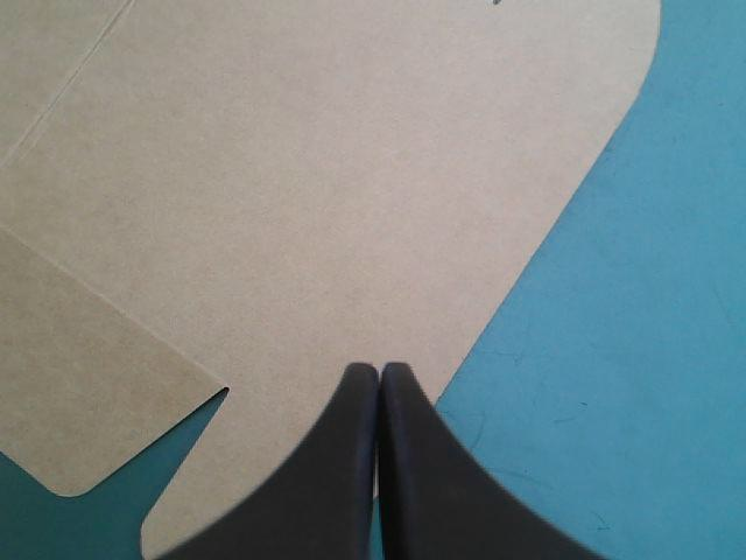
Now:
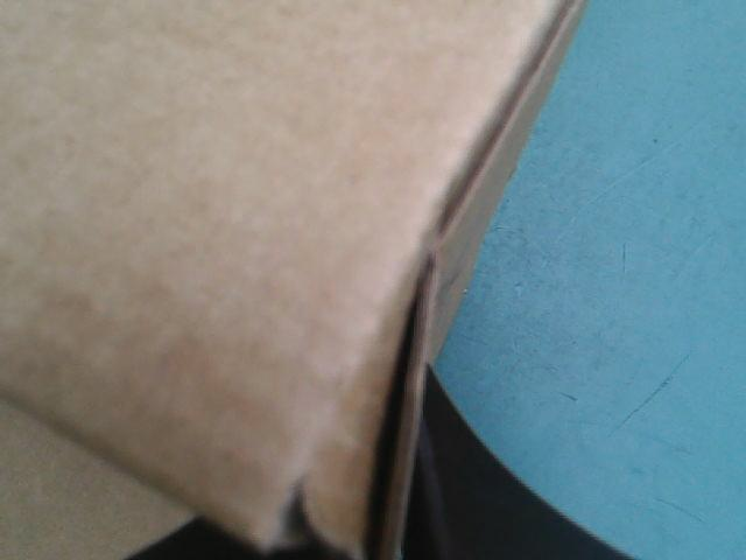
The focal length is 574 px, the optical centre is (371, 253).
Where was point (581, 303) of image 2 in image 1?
[355, 55]
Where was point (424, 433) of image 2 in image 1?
on the gripper
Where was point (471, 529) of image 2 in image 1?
on the gripper
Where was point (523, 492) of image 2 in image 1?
on the gripper
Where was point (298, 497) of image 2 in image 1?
on the gripper
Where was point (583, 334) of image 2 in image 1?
[361, 72]
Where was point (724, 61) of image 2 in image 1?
out of view
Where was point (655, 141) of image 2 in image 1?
out of view
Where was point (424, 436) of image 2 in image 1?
on the gripper
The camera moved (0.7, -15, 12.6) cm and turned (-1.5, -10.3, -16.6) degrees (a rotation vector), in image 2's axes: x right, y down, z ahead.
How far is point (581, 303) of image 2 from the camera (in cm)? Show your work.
In image 1: (355, 55)
Lens distortion: small
Corrected for the turn = (355, 55) rotated by (1.5, 10.3, 16.6) degrees = (519, 53)
Parallax in y = 53 − 303 = -250 px
Pixels from centre = 53 − 253 = -200 px
Depth = (focal length × move down − pixels from centre × move ahead) / parallax = (574 × (-15) − (-200) × 12.6) / (-250) = (-8610 − (-2520)) / (-250) = -6090 / (-250) = 24.4 cm
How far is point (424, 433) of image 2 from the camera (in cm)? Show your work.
In image 1: it moves with the camera, so can't triangulate
Depth by eye ≈ 8.9 cm
